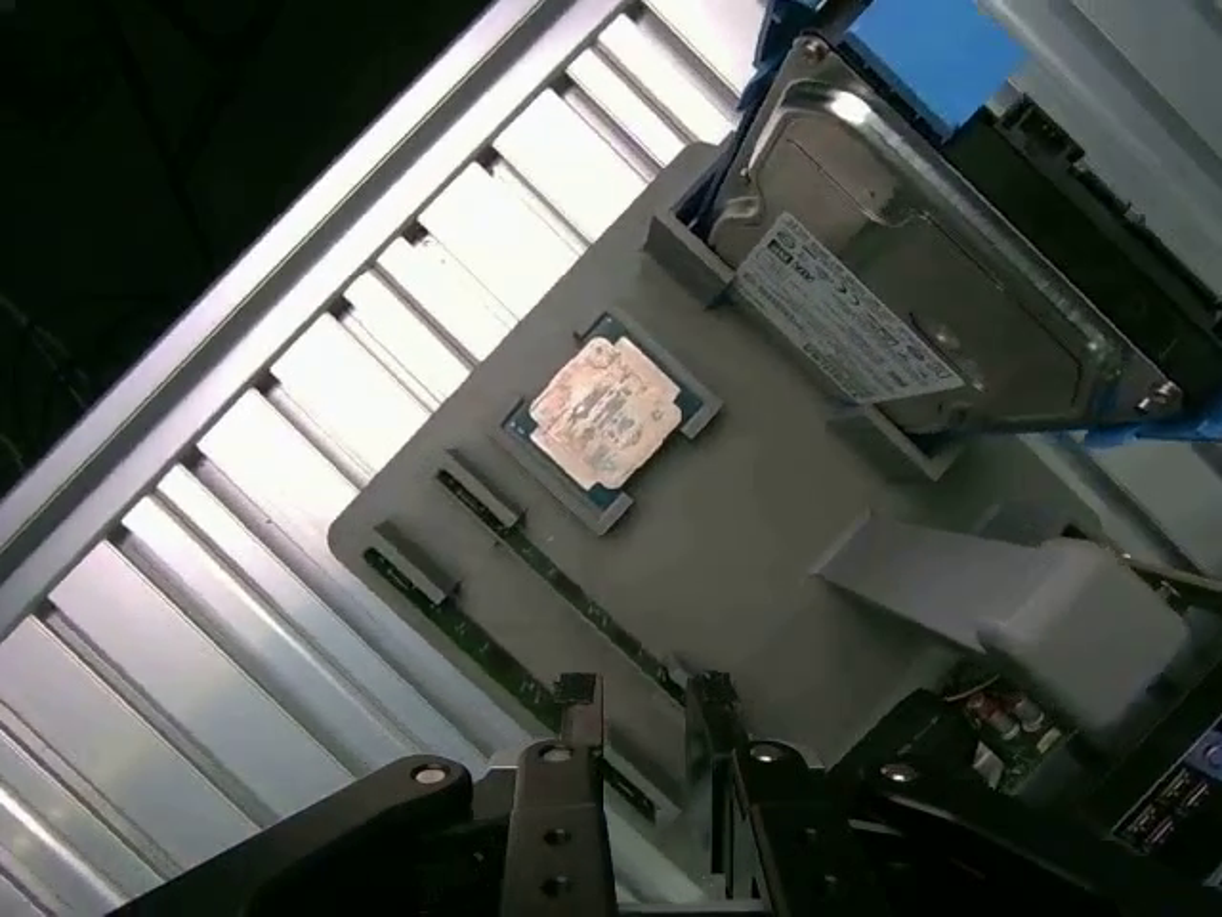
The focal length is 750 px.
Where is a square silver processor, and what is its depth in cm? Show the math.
Position in the image: (608, 417)
Endpoints: (558, 466), (652, 361)
Apparent size = √((652 - 558)² + (466 - 361)²) = 141 px
Physical size ≈ 4.9 cm
Depth = focal length · physical size / apparent size = 750 · 4.9 / 141 = 26.1 cm
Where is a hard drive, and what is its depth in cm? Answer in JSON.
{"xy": [919, 289], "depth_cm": 16.5}
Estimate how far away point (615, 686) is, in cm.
27.7
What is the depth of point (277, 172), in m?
1.091
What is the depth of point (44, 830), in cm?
28.0
